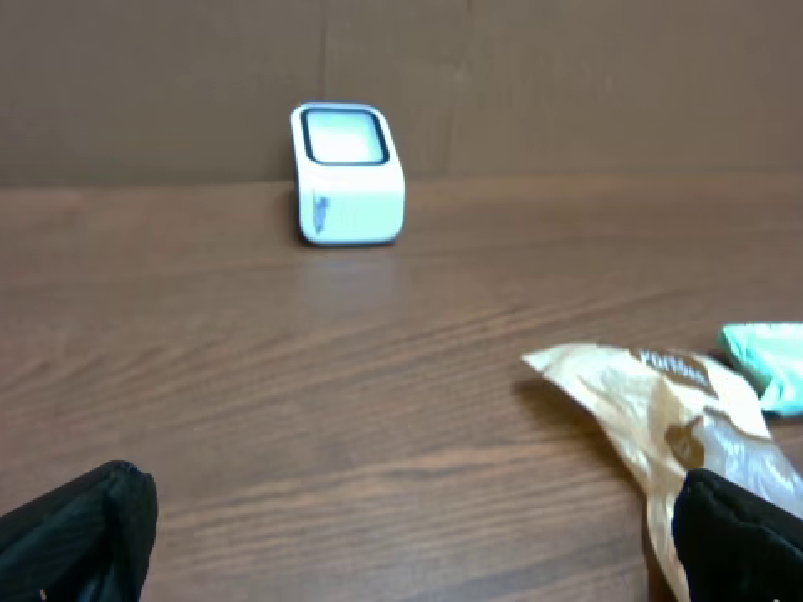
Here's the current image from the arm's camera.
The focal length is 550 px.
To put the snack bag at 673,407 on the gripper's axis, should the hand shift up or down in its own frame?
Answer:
down
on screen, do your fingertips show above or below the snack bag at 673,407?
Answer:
below
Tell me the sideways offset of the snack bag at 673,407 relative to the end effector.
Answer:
right 0.132m
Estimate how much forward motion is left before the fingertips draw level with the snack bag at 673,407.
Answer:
0.149m
